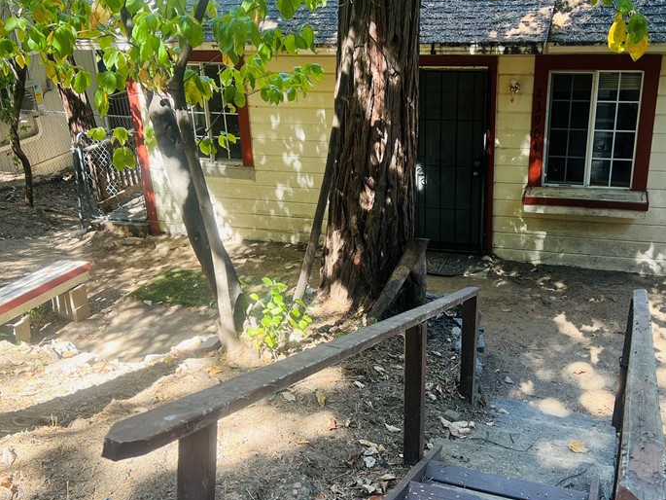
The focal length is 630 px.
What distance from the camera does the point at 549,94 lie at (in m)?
8.20

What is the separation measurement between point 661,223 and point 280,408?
20.4ft

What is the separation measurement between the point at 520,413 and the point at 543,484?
1.43 metres

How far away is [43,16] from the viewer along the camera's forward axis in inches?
156

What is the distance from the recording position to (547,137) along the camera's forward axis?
8401 mm

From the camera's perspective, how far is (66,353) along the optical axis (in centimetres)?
628

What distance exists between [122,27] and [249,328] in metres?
2.39

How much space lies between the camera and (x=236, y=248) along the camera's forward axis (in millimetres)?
10073

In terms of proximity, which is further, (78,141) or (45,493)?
(78,141)

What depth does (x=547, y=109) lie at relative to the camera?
825 centimetres

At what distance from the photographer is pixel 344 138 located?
5.67 m

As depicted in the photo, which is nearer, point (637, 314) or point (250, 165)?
point (637, 314)

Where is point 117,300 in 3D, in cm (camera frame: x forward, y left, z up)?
(869, 291, -68)

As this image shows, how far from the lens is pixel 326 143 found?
29.9 ft

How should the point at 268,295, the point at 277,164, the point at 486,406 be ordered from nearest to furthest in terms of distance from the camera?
the point at 486,406
the point at 268,295
the point at 277,164

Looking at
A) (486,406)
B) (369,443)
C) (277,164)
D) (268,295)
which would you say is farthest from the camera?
(277,164)

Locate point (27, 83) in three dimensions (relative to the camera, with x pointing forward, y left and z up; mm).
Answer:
(16793, 7929, 4341)

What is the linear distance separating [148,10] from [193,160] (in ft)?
4.78

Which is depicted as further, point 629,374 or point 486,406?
point 486,406

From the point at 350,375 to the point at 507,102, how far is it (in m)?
5.01

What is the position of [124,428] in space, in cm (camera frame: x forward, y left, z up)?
(163, 53, -45)

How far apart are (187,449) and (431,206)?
7.86 meters

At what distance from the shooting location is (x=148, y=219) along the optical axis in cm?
1074
